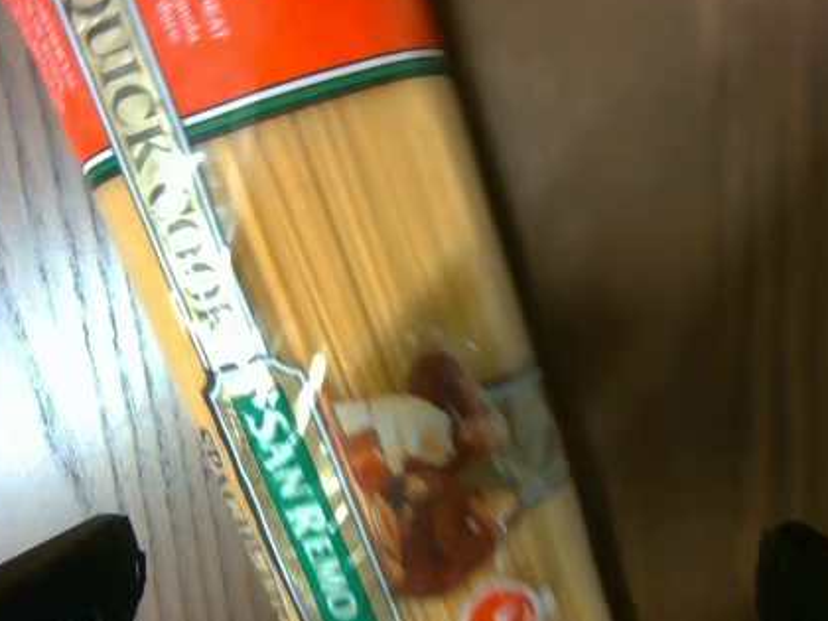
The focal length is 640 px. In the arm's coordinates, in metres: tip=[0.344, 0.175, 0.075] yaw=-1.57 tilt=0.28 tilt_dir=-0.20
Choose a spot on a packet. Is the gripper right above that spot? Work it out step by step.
Packet: pixel (328, 369)
Going straight down, the gripper lands at: (431, 428)
Offset right in the image ≈ -0.023 m
Offset up in the image ≈ 0.014 m
Image right, in the arm's axes = (cos(yaw), sin(yaw)) = (cos(-1.57), sin(-1.57)) = (0.001, -1.000)
Image up, in the arm's axes = (-sin(yaw), cos(yaw)) = (1.000, 0.001)
Move = offset right · image right + offset up · image up = -0.023 · (0.001, -1.000) + 0.014 · (1.000, 0.001) = (0.014, 0.023) m
Target = tip + move = (0.344, 0.175) + (0.014, 0.023) = (0.358, 0.198) m
Length of the move = √(0.014² + 0.023²) = 0.027 m
Lined up (within 0.02 m)? 0.027 ≥ 0.02, so no
